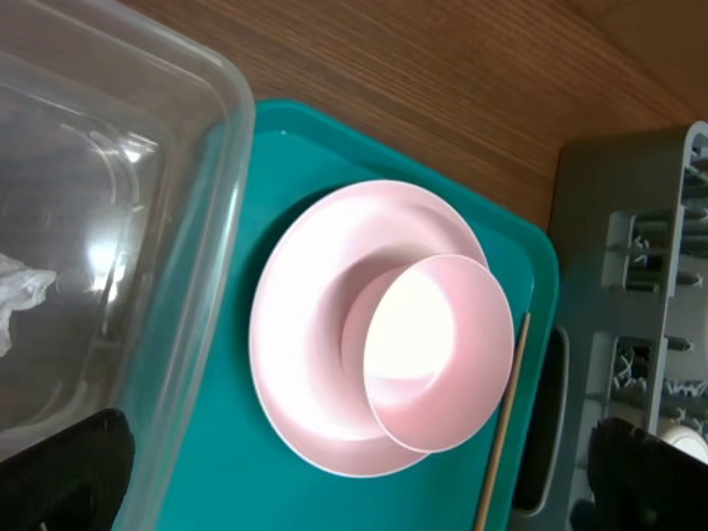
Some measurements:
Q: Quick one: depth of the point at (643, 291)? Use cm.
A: About 34.4cm from the camera.
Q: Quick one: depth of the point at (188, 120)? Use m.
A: Depth: 0.229m.
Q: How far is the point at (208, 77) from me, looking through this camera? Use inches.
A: About 6.9in from the camera.
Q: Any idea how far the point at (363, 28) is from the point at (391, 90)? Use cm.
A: They're about 4.3cm apart.
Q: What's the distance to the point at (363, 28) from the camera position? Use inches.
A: I'd say 12.5in.
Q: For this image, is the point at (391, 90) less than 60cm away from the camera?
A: Yes.
